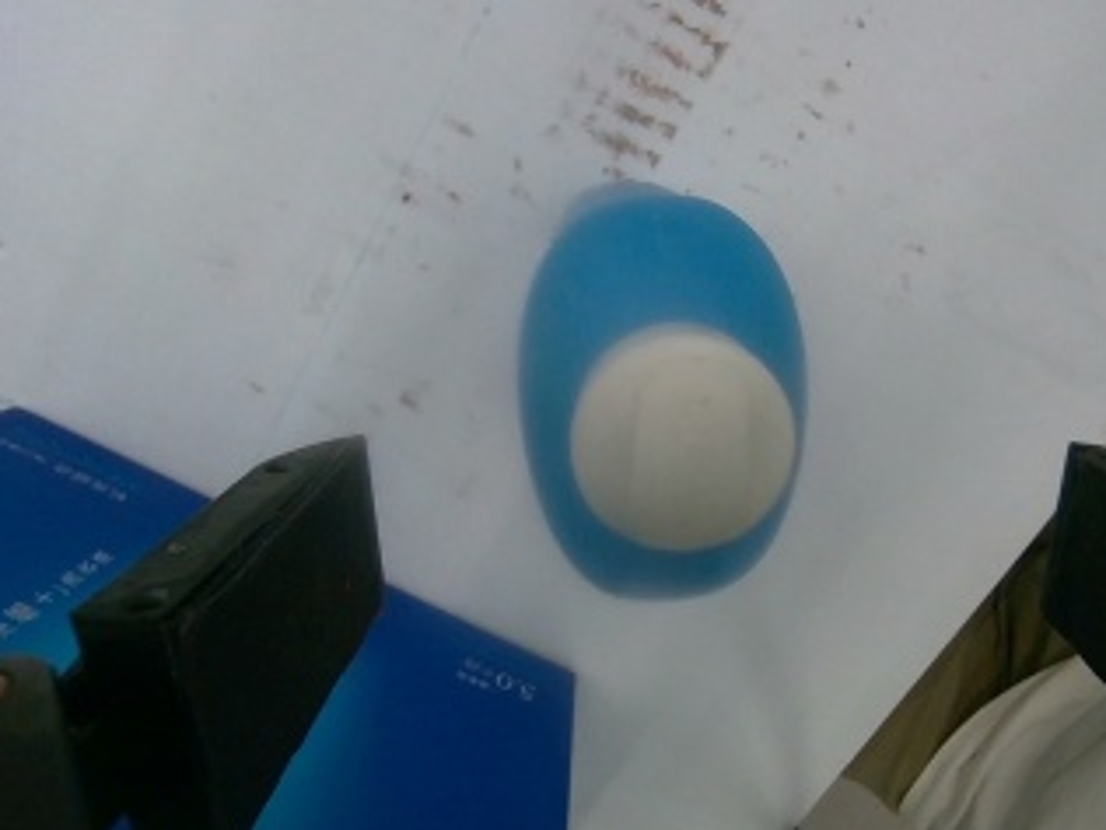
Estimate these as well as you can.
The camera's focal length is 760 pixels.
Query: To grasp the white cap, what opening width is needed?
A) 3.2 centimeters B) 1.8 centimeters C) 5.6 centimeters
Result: A
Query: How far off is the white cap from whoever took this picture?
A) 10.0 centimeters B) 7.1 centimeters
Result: A
